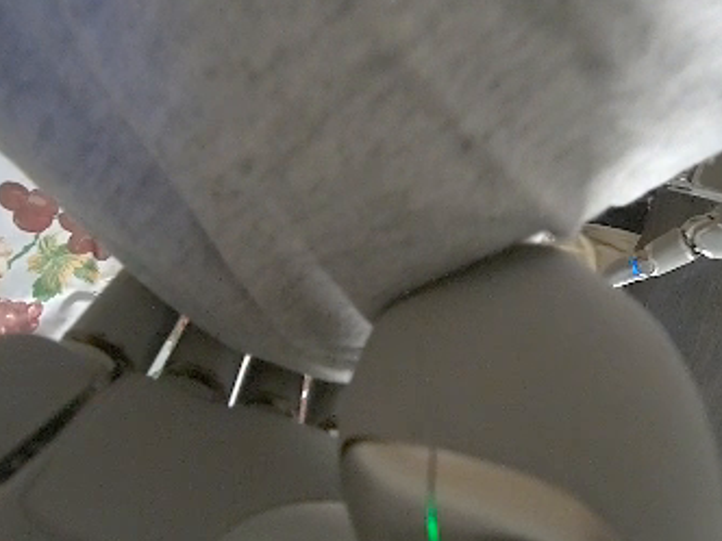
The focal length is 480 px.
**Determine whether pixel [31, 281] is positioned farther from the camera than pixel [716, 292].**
No.

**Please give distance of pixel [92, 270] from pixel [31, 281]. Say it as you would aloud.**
Six centimetres.

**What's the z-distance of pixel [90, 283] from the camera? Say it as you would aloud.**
Fifty-one centimetres.

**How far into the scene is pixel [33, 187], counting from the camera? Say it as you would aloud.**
Forty-five centimetres.

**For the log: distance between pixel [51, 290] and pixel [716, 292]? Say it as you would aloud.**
Two hundred seventeen centimetres.

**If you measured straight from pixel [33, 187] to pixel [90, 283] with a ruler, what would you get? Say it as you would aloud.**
Eleven centimetres.

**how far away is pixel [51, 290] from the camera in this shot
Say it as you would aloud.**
Forty-eight centimetres.

